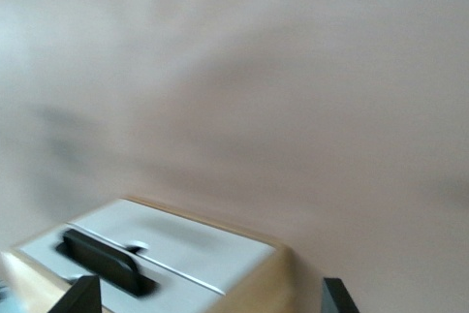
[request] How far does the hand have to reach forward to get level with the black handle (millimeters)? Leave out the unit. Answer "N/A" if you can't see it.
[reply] 253
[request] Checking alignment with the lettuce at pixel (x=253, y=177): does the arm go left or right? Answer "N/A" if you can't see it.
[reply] N/A
